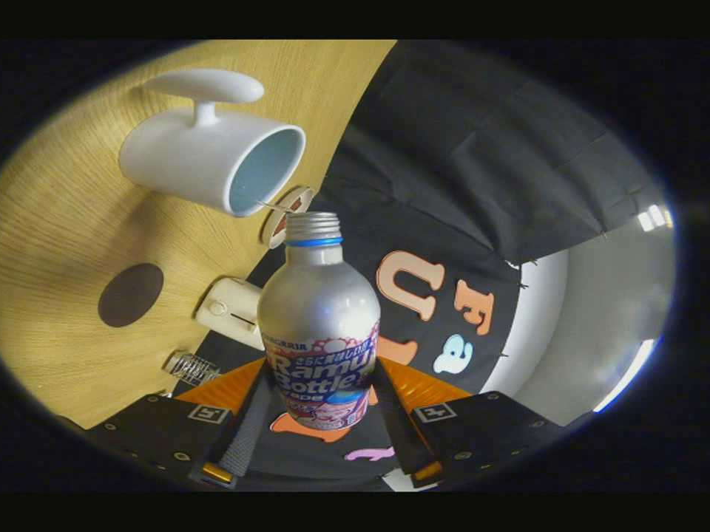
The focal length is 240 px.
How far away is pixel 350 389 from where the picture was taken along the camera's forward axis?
11.7 cm

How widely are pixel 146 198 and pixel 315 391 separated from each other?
20.0cm

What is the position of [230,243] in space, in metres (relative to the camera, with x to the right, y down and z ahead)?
(-0.217, -0.048, 0.384)

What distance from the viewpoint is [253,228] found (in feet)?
1.481

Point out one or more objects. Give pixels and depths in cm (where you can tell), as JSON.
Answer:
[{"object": "coaster", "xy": [129, 295], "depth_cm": 16.5}, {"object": "worktop", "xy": [58, 222]}, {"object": "cup", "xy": [214, 159], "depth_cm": 8.4}]

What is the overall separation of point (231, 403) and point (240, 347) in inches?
28.16

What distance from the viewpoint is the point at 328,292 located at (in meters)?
0.103

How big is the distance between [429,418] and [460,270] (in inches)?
38.82

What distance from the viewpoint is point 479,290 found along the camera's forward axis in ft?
3.212

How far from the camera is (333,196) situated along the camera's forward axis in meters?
0.866

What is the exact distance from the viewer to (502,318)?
1006mm

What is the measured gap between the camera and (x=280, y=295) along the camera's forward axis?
104mm

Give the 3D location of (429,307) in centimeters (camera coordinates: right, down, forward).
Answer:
(29.0, 17.6, 89.1)

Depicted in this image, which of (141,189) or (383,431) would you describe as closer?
(141,189)

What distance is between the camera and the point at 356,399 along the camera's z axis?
0.125 meters

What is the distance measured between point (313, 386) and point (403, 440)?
58 millimetres

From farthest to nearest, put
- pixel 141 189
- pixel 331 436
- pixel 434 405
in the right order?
pixel 331 436
pixel 141 189
pixel 434 405

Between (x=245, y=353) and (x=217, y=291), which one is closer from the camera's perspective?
(x=217, y=291)
